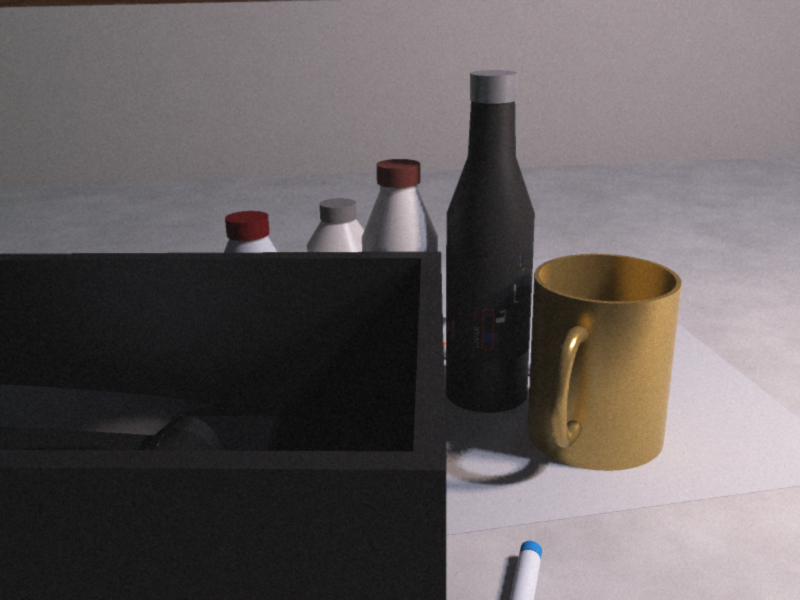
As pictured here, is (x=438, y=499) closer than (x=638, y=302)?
Yes

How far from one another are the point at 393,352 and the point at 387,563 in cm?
24.8

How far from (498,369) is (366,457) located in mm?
273

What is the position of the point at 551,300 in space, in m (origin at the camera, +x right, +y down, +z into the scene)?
(0.091, 0.000, 0.516)

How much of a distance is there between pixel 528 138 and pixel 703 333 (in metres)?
0.634

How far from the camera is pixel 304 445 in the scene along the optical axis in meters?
0.564

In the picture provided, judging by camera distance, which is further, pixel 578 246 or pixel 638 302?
pixel 578 246

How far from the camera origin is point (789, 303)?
78.5 centimetres

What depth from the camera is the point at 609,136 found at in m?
1.305

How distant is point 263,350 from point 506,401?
174mm

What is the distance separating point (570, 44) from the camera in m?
1.249

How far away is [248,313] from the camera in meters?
0.573

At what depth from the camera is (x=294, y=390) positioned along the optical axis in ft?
1.947

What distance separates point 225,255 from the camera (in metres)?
0.565

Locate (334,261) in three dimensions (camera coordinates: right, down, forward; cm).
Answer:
(-4.3, -2.5, 55.7)

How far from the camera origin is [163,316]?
576 millimetres

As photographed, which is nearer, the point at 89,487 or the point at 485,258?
the point at 89,487
